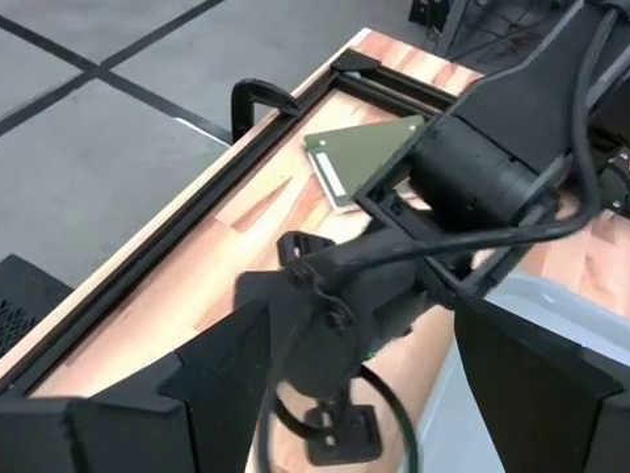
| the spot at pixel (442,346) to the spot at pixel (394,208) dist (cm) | 25.5 |
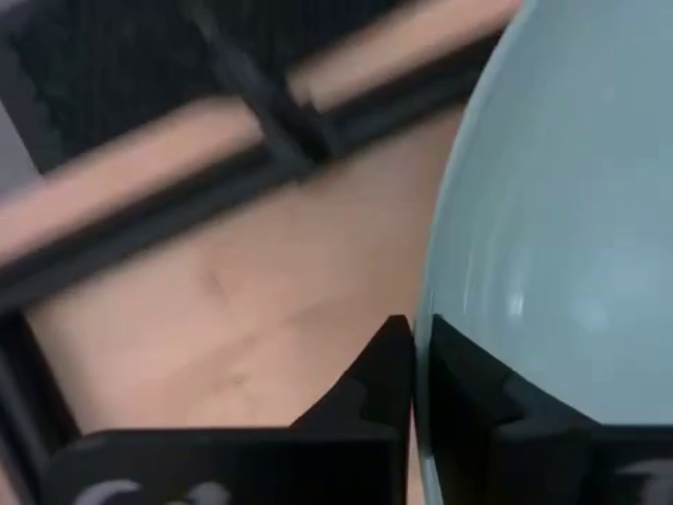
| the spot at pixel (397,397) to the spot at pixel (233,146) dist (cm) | 14.4 |
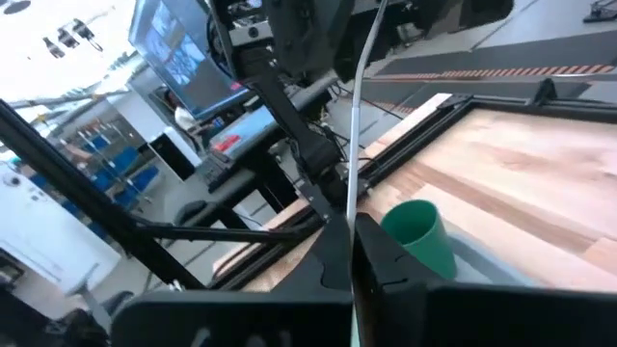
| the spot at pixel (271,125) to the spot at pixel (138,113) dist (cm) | 439.3 |
